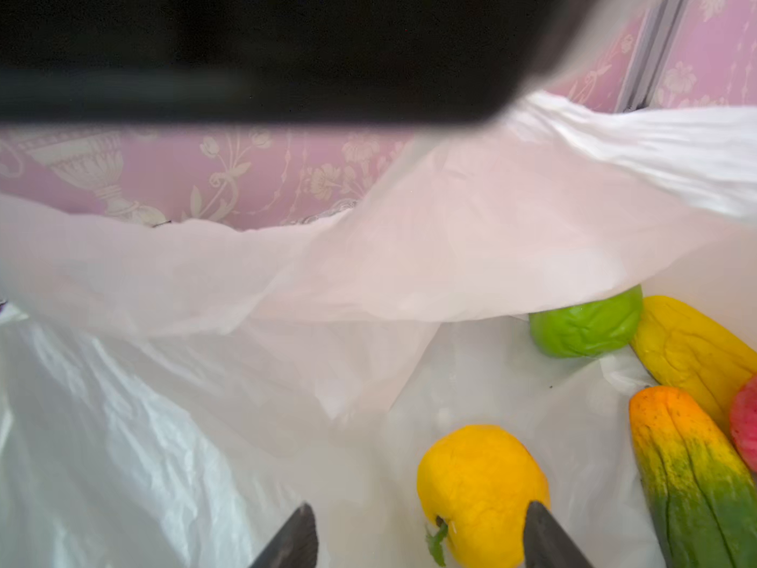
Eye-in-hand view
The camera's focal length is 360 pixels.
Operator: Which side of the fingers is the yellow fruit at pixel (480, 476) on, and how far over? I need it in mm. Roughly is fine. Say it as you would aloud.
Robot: thirty-two millimetres right
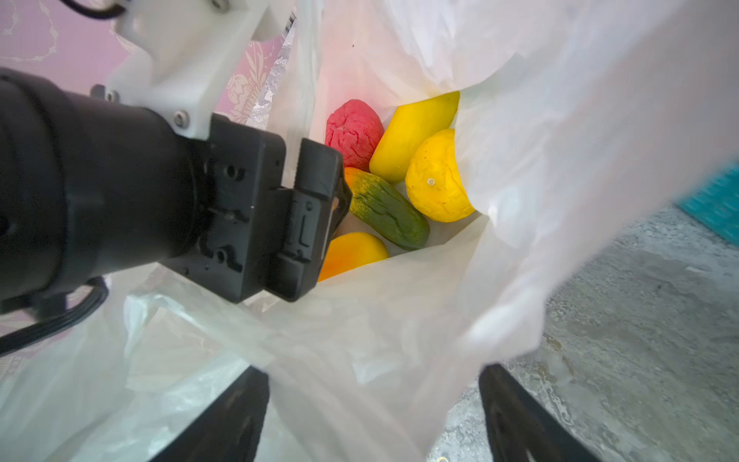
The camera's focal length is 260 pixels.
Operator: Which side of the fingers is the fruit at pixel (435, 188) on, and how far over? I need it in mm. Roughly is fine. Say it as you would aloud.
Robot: fifty millimetres right
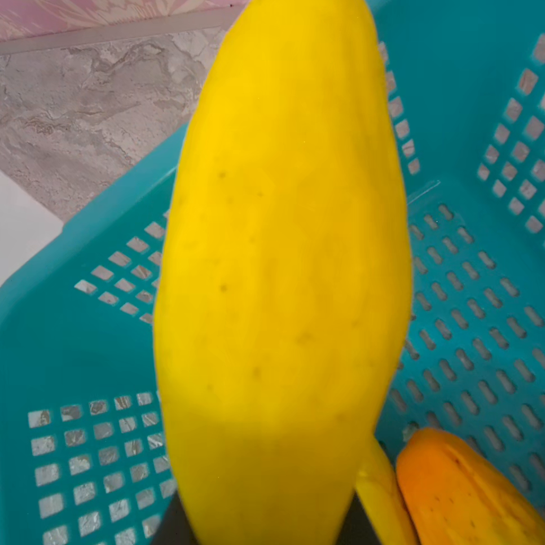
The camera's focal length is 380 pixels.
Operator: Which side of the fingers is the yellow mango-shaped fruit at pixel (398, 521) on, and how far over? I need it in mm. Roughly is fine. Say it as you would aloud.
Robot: fifty millimetres right
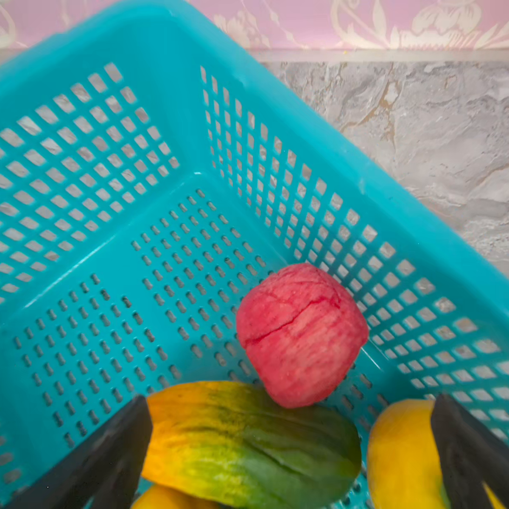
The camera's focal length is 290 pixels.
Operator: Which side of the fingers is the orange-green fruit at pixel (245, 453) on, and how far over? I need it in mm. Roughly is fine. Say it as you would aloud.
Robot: twenty millimetres left
